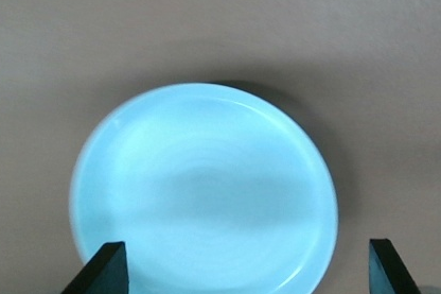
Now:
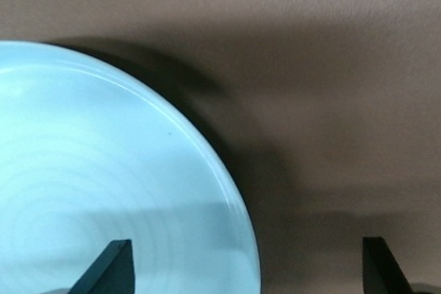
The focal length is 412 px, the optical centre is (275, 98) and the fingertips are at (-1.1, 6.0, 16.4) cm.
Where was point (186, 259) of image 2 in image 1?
[286, 211]
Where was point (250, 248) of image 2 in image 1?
[330, 201]
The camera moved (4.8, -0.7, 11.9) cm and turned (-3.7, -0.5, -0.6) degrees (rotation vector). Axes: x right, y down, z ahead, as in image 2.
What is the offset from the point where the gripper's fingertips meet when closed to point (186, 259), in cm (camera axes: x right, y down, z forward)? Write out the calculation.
Same point in image 1: (286, 211)
Lens distortion: small
With the camera's turn undone = (286, 211) rotated by (3.7, 0.5, 0.6) degrees = (288, 183)
Disparity in x = 288 − 186 = 102 px
Pixels from centre = 288 − 275 = 13 px
Depth = (focal length × move right − pixels from centre × move ahead) ÷ disparity = (412 × 4.8 − 13 × 11.9) ÷ 102 = (1977.6 − 154.7) ÷ 102 = 1822.9 ÷ 102 = 17.9 cm
Right of the camera = (x − centre x) × depth ÷ focal length = (186 − 275) × 17.9 ÷ 412 = -3.9 cm
Down from the camera = (y − centre y) × depth ÷ focal length = (259 − 98) × 17.9 ÷ 412 = 7.0 cm
From the fingertips = (right, down, depth) − fingertips = (-3.9, 7.0, 17.9) − (-1.1, 6.0, 16.4) = (-2.8, 1.0, 1.5) cm
Between the fingers? maybe
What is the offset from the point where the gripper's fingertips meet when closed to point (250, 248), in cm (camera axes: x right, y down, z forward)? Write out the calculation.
Same point in image 1: (330, 201)
Lens distortion: small
With the camera's turn undone = (330, 201) rotated by (3.7, 0.5, 0.6) degrees = (332, 174)
Disparity in x = 332 − 250 = 82 px
Pixels from centre = 332 − 275 = 57 px
Depth = (focal length × move right − pixels from centre × move ahead) ÷ disparity = (412 × 4.8 − 57 × 11.9) ÷ 82 = (1977.6 − 678.3) ÷ 82 = 1299.3 ÷ 82 = 15.8 cm
Right of the camera = (x − centre x) × depth ÷ focal length = (250 − 275) × 15.8 ÷ 412 = -1.0 cm
Down from the camera = (y − centre y) × depth ÷ focal length = (248 − 98) × 15.8 ÷ 412 = 5.8 cm
From the fingertips = (right, down, depth) − fingertips = (-1.0, 5.8, 15.8) − (-1.1, 6.0, 16.4) = (0.1, -0.2, -0.6) cm
Between the fingers? yes
